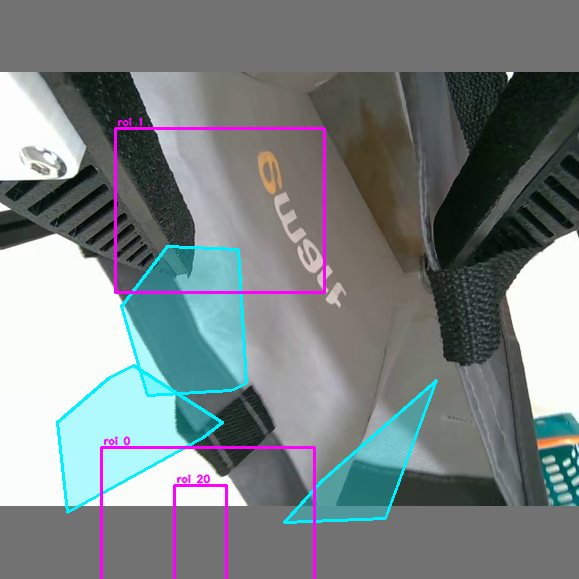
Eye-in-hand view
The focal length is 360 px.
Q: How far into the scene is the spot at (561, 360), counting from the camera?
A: About 47.3 cm.
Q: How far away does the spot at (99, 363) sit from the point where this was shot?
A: Around 45.2 cm.
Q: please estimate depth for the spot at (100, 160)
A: 6.8 cm.
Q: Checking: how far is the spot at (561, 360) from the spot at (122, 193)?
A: Roughly 57.8 cm in a straight line.
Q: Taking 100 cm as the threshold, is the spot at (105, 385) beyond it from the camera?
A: No
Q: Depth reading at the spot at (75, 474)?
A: Its depth is about 38.5 cm.
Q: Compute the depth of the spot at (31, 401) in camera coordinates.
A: Looks like 37.4 cm.
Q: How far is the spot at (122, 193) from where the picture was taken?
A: Somewhere near 7.6 cm.
